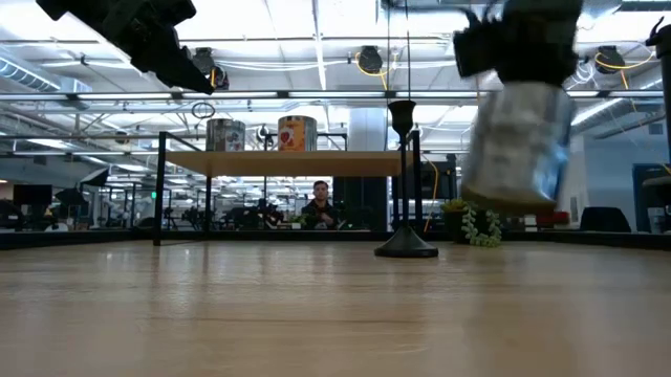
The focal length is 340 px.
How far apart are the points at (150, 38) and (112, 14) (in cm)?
5.0
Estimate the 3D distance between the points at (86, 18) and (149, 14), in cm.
7.7
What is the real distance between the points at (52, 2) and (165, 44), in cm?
14.5
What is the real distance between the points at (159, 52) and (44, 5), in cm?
14.3
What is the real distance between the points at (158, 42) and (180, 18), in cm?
8.4
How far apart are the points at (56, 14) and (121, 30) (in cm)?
16.1
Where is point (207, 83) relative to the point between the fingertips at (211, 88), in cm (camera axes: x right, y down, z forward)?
0.1, -0.2, -1.6
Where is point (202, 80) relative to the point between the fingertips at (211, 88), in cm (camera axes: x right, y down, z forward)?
-0.4, -0.5, -1.9
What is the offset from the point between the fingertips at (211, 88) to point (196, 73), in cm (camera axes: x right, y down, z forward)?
-1.0, -1.2, -2.2
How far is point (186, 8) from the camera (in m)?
0.449
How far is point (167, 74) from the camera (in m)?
0.415
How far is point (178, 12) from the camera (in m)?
0.446
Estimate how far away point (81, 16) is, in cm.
41.3
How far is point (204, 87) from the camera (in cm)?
43.2
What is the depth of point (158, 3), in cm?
41.5
